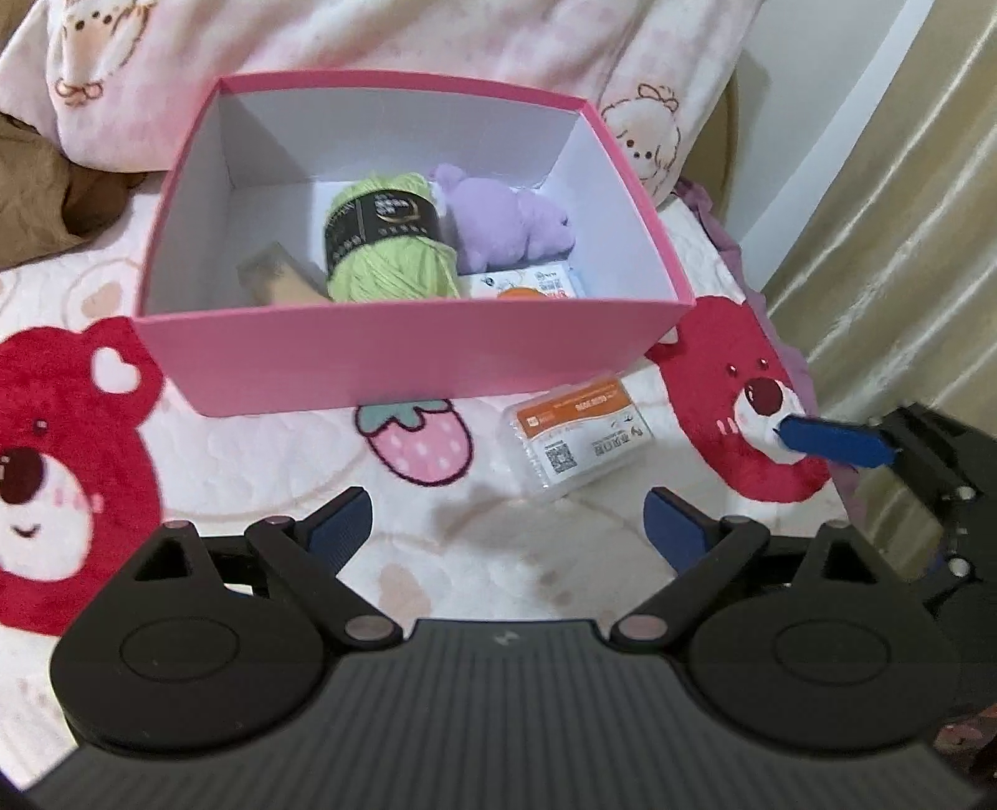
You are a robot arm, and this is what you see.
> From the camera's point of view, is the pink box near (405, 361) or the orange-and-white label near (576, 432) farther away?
The orange-and-white label
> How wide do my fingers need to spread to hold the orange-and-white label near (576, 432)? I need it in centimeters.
4.9 cm
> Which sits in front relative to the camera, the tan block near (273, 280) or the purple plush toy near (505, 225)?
The tan block
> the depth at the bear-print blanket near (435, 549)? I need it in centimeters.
23.9 cm
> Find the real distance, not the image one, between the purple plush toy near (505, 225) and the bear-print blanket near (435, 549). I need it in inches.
8.9 in
